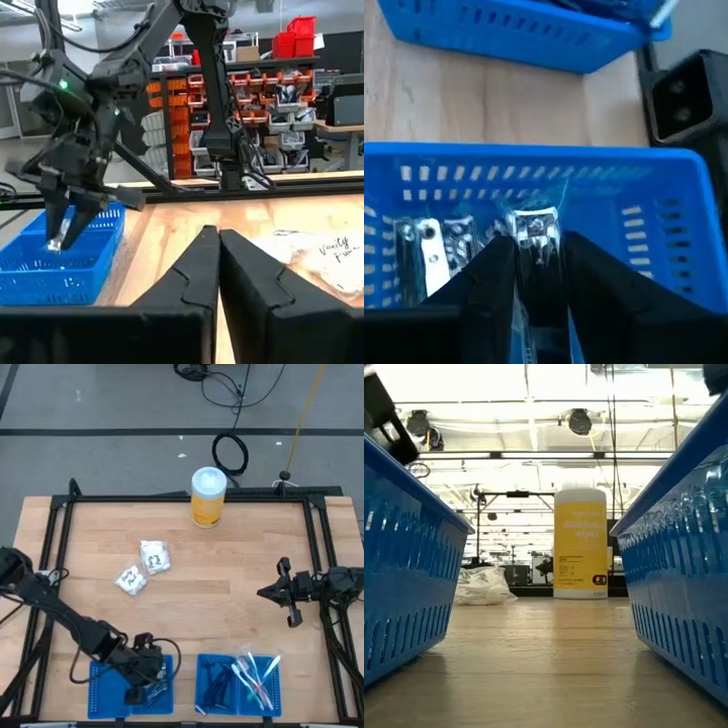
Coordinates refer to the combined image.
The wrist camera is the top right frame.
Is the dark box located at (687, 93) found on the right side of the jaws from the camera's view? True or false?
True.

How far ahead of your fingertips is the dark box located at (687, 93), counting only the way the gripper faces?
10.0 cm more.

